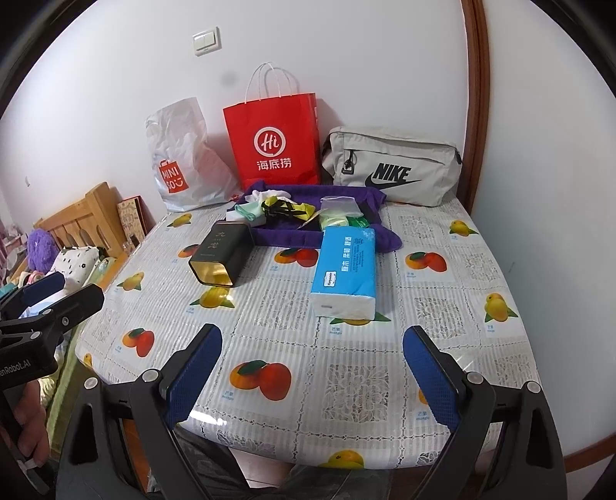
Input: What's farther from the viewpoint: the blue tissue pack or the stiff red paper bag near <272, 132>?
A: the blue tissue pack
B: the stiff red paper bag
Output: B
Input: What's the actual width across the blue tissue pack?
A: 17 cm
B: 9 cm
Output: B
